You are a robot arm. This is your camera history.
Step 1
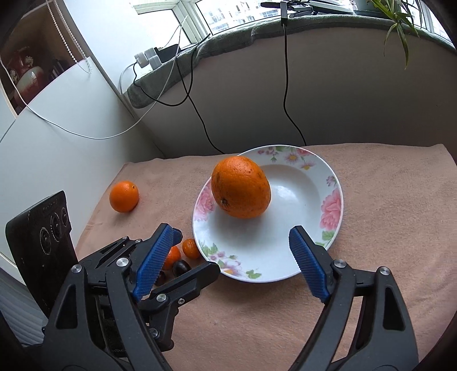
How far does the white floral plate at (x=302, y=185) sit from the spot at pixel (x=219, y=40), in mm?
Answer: 312 mm
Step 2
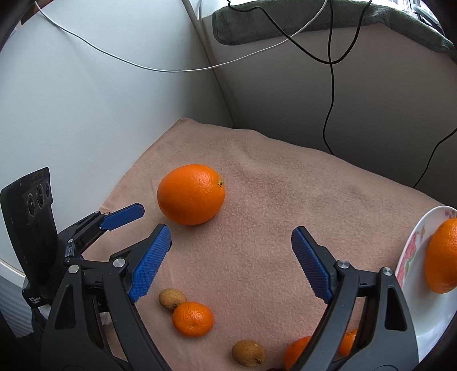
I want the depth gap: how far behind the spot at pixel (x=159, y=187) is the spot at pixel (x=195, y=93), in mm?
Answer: 176 mm
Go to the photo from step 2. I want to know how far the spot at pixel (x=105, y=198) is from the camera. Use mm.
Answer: 262 mm
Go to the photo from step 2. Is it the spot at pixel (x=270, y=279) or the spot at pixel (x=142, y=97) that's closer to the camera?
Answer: the spot at pixel (x=270, y=279)
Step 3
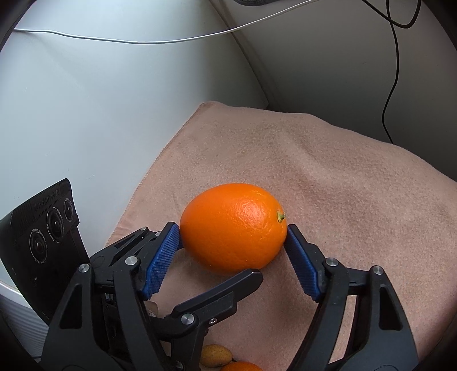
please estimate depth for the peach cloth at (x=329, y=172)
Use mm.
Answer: 127 mm
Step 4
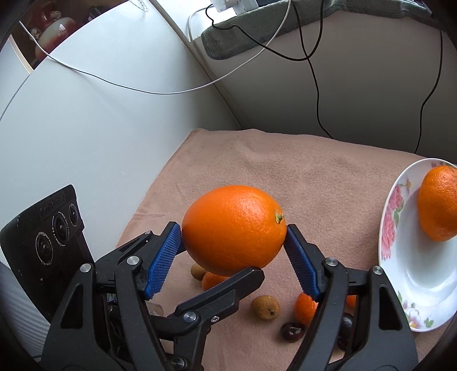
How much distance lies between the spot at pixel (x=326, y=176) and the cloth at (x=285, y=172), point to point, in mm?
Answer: 55 mm
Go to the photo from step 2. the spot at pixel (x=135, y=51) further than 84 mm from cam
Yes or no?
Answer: yes
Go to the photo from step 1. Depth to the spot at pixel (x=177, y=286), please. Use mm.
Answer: 98 mm
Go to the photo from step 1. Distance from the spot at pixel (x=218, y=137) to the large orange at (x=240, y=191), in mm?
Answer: 328 mm
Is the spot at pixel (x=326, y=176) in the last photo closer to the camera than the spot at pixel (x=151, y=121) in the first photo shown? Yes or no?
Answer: yes
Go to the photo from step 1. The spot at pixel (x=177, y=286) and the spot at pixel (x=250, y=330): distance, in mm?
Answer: 102 mm
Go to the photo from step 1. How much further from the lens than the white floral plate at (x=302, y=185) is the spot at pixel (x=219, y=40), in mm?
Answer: 65 mm
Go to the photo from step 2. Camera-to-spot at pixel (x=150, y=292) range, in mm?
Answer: 156 mm
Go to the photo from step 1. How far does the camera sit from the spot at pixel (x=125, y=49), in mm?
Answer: 420 mm
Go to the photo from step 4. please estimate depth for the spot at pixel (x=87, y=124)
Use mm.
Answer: 227 mm
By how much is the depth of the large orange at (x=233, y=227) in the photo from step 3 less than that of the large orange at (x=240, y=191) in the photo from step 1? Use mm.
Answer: 83 mm
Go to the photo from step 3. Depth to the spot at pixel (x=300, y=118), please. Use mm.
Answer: 161 mm
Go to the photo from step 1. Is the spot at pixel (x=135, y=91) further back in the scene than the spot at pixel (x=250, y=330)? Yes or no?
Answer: yes
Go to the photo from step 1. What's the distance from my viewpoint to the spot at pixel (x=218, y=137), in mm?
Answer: 473 mm
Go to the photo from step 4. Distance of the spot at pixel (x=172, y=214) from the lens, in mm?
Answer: 288 mm
